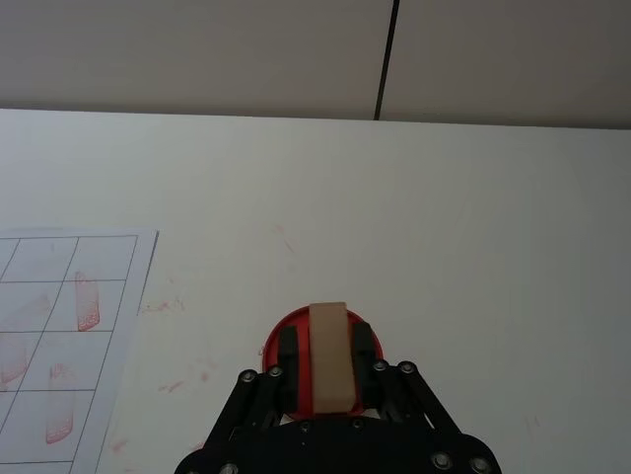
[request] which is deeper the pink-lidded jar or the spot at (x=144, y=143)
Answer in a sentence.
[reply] This image doesn't seem to have a pink-lidded jar in it.
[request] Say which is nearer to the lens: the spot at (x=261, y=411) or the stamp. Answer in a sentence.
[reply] Between the spot at (x=261, y=411) and the stamp, the one that comes first in depth is the spot at (x=261, y=411).
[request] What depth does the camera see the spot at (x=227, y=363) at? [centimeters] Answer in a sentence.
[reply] The distance between the camera and the spot at (x=227, y=363) comes out to 22.5 cm.
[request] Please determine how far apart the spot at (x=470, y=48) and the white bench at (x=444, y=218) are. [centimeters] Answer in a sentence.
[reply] The distance of the spot at (x=470, y=48) from the white bench at (x=444, y=218) is about 15.5 cm.
